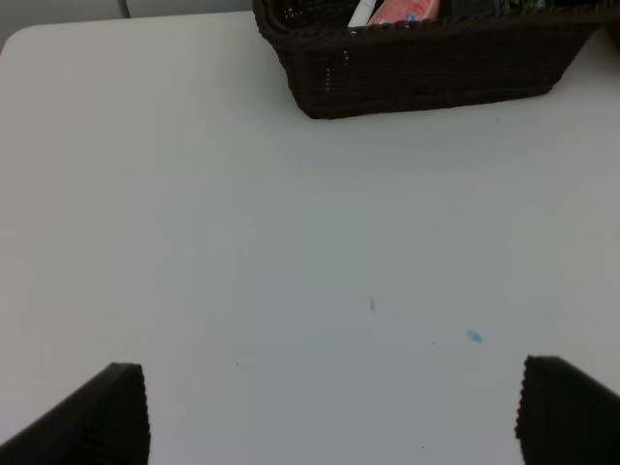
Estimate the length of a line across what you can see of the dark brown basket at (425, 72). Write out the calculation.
Real size ≈ 25.1 cm
Edge pixels: (279, 59), (573, 59)
Size in the image = 573 - 279 = 294 px
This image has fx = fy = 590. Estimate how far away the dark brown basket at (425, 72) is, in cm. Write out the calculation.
Depth = focal length * real size / size in the image = 590 * 25.1 / 294 = 50.4 cm
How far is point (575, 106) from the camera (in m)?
0.56
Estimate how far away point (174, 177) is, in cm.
52.2
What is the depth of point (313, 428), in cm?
38.6
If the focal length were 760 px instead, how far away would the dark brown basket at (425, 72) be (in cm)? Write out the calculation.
Depth = focal length * real size / size in the image = 760 * 25.1 / 294 = 64.9 cm
